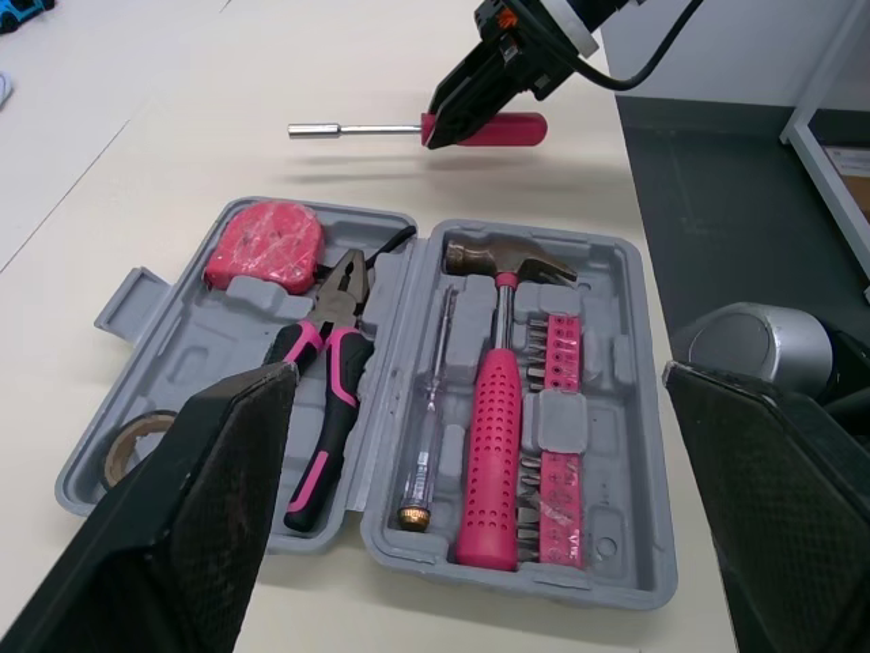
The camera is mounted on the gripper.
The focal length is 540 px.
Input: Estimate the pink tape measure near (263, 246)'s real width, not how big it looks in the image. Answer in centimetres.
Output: Around 5.8 cm across.
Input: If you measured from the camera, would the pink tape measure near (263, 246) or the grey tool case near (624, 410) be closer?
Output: The grey tool case.
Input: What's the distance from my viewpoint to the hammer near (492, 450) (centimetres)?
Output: About 22.5 cm from the camera.
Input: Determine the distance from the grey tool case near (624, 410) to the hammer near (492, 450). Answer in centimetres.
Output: About 7.3 cm, straight-line.
